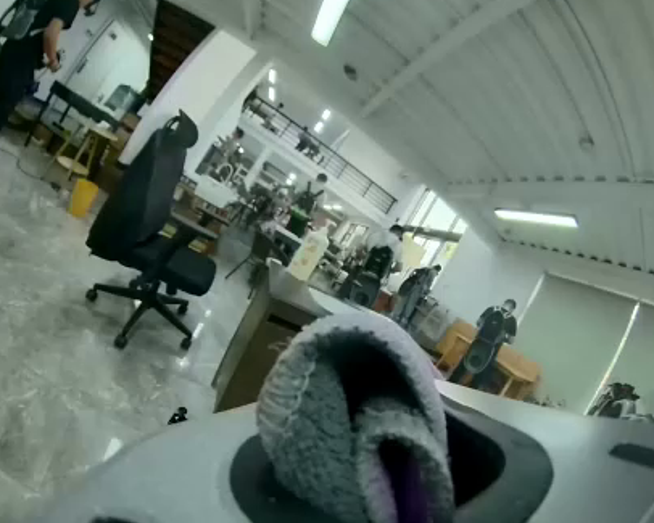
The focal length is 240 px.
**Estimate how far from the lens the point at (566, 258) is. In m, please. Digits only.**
3.056

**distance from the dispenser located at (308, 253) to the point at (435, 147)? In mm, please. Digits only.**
3027

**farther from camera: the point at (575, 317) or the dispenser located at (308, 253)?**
point at (575, 317)

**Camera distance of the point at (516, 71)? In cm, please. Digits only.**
127.2

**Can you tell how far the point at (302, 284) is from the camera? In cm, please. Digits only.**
113.9

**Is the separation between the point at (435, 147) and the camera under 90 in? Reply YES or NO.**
NO.

